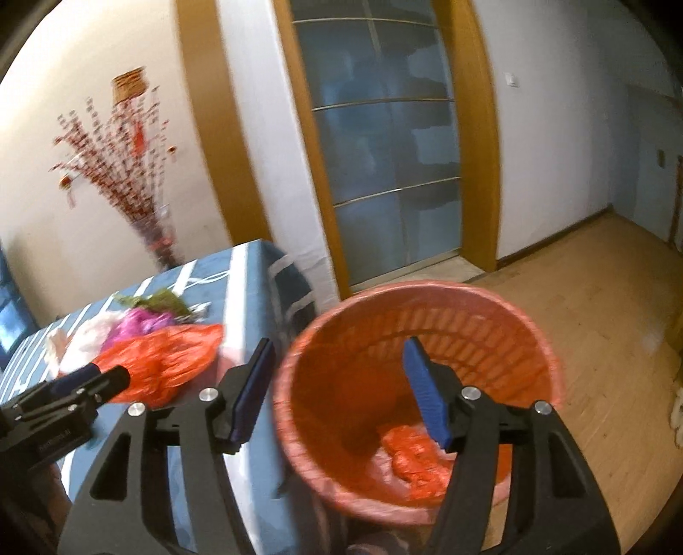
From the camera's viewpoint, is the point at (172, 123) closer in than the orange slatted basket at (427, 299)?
No
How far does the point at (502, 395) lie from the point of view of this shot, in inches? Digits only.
10.3
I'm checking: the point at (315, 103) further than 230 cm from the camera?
No
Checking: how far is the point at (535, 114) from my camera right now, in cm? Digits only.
104.8
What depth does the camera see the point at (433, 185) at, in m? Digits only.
1.413
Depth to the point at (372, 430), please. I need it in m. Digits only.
0.391
